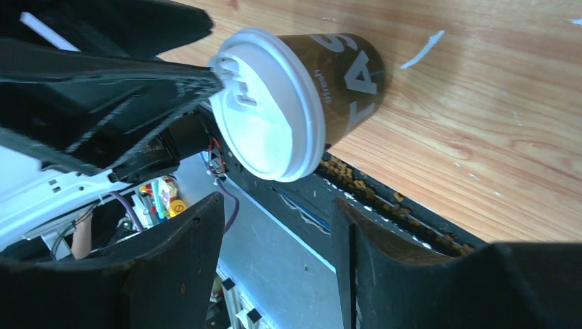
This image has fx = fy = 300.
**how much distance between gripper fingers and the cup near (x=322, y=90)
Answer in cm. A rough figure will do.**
6

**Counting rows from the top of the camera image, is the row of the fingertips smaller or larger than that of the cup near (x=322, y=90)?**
larger

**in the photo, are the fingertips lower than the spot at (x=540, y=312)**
no

